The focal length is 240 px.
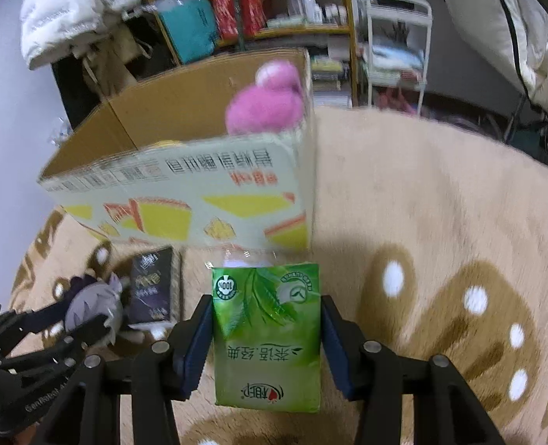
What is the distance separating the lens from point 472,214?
181 mm

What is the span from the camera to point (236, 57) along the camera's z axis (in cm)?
18.8

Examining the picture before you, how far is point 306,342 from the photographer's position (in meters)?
0.093

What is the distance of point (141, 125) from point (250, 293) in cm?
26.9

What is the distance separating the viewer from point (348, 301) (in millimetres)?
166

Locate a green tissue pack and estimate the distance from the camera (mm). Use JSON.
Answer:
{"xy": [267, 335], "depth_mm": 96}

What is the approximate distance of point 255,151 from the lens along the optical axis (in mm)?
108

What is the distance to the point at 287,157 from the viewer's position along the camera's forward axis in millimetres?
109

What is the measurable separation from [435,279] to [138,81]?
1154 mm

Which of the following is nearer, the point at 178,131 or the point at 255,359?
the point at 255,359

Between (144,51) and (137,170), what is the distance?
1.060m

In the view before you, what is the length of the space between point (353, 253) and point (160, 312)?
6.21 inches

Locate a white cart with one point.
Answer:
(396, 45)

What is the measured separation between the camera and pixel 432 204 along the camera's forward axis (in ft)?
0.646

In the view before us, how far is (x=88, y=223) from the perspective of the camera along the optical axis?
19.9 centimetres

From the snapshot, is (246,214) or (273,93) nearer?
(273,93)

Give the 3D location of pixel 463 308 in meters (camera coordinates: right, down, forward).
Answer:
(0.152, 0.065, 0.139)

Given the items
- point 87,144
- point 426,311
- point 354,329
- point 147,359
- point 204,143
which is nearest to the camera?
point 147,359

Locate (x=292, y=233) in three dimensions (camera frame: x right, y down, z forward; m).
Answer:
(0.012, 0.007, 0.165)
